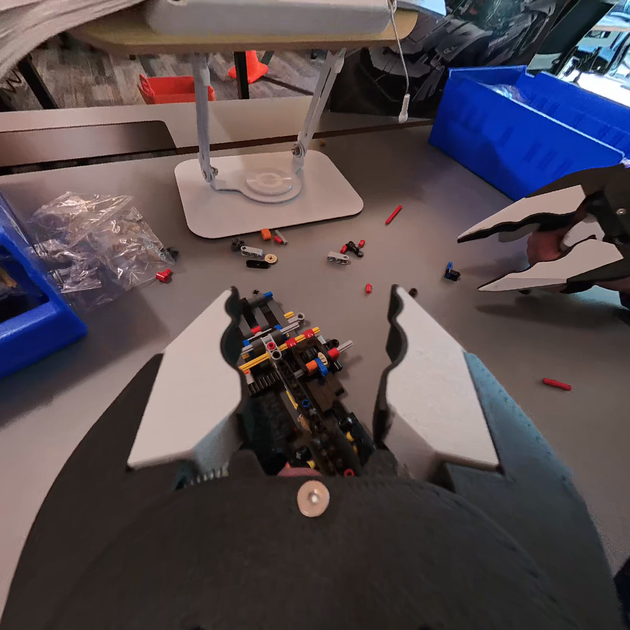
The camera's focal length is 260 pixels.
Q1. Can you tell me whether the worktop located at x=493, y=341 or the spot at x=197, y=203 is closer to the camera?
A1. The worktop located at x=493, y=341

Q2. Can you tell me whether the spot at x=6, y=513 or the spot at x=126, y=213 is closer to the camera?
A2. The spot at x=6, y=513

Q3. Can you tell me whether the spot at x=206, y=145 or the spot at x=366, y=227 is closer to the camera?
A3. The spot at x=206, y=145

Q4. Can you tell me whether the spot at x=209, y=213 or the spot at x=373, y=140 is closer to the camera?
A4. The spot at x=209, y=213

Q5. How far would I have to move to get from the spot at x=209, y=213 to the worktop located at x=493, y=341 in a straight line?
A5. Approx. 341 mm

